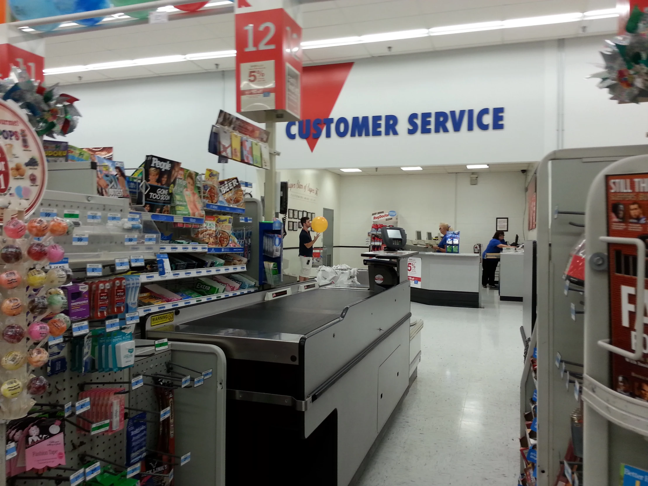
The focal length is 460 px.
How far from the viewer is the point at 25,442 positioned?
1.31 m

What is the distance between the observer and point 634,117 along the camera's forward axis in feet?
21.8

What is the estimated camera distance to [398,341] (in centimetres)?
369

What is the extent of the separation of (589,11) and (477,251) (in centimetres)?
716

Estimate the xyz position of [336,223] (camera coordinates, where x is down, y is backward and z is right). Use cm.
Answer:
(-60, -1430, 38)

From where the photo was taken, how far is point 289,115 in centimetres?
355

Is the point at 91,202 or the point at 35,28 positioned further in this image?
the point at 35,28

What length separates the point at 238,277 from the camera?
3586mm

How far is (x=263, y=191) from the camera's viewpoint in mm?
9883

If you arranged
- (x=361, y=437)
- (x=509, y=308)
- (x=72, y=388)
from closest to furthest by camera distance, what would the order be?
(x=72, y=388) → (x=361, y=437) → (x=509, y=308)

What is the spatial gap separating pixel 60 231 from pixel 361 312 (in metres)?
1.73

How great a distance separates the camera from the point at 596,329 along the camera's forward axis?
45.4 inches

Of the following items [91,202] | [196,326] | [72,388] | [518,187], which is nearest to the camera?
[72,388]

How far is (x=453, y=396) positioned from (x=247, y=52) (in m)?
3.41

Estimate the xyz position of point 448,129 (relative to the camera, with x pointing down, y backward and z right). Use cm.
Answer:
(-183, -736, 200)

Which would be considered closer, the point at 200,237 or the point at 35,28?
the point at 200,237

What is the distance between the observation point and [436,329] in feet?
22.3

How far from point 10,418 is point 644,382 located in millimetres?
1564

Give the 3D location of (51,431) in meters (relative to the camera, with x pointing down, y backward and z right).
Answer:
(0.55, -1.32, -0.79)

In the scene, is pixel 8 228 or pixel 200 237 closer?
pixel 8 228

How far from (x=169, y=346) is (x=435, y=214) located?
12.2m

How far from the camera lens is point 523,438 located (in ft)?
7.59

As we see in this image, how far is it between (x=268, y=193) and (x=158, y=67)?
254 inches
